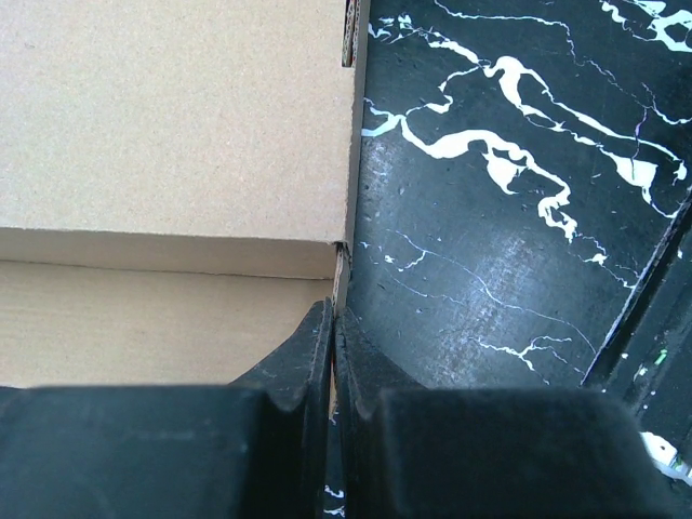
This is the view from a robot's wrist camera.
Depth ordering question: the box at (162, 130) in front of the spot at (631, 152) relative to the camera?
Yep.
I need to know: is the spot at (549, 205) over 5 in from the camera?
Yep.
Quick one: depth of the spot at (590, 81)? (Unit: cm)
20.5
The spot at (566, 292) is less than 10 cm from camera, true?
Nope.
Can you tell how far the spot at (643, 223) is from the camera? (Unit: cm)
19.5
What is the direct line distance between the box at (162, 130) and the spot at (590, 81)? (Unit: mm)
198
